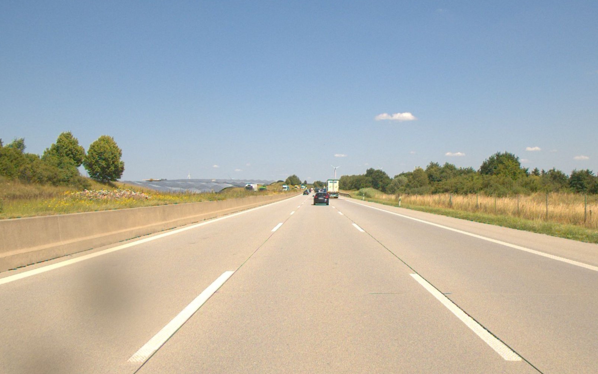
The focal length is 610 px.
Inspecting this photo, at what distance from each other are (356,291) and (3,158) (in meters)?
72.6

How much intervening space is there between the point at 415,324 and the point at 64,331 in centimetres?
390

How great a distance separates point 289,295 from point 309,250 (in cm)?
706

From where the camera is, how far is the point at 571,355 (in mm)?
5718

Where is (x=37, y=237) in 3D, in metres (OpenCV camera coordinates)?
(-5.55, 1.02, 13.19)

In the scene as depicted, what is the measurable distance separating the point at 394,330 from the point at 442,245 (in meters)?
11.3

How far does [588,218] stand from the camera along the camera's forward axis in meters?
28.8

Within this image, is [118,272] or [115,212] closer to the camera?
[118,272]

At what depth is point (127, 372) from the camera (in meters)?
5.28

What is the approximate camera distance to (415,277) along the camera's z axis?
1091 cm

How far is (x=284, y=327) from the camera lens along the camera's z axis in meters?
6.93

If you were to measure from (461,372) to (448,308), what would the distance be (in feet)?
9.25

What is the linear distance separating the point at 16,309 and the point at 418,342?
5.16 metres

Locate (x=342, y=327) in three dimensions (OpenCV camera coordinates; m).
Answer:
(0.50, 1.52, 6.93)

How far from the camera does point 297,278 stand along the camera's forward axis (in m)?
10.8

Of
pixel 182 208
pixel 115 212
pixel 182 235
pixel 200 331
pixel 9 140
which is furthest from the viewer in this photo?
pixel 9 140

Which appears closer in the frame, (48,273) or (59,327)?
(59,327)

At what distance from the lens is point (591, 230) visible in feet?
76.0

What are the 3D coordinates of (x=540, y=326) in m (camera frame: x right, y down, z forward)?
(2.83, 1.55, 6.98)

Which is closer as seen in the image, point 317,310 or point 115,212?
point 317,310

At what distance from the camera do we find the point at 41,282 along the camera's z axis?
10.3m

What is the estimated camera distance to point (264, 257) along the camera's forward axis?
46.8 ft

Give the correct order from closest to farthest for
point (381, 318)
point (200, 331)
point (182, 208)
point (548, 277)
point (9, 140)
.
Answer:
point (200, 331), point (381, 318), point (548, 277), point (182, 208), point (9, 140)
